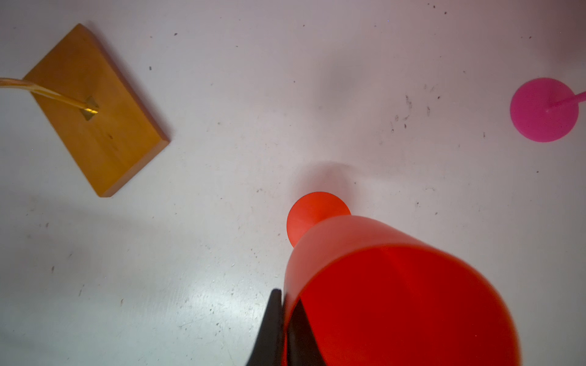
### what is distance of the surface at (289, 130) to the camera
11.3 inches

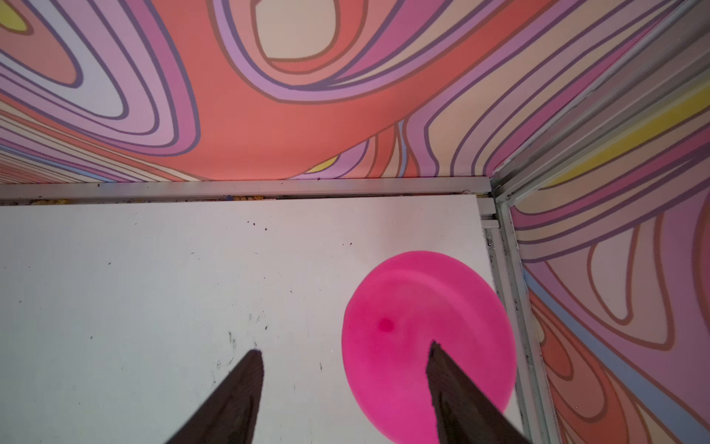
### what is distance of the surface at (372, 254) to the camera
11.8 inches

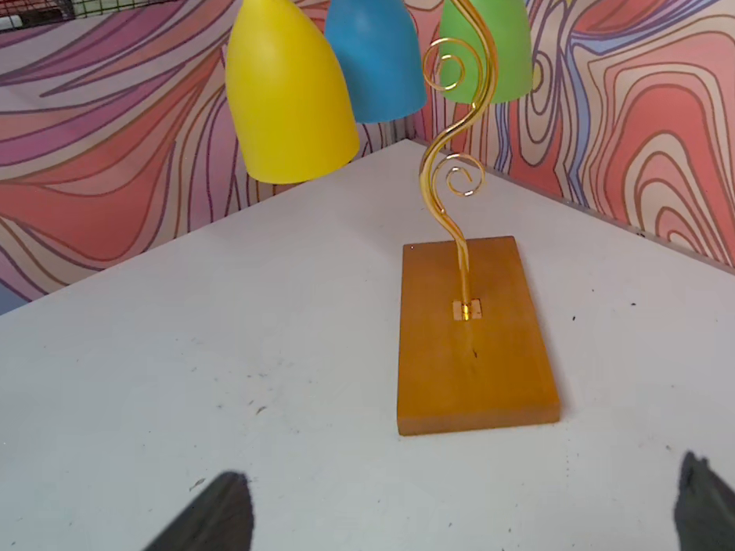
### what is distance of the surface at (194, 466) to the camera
16.8 inches

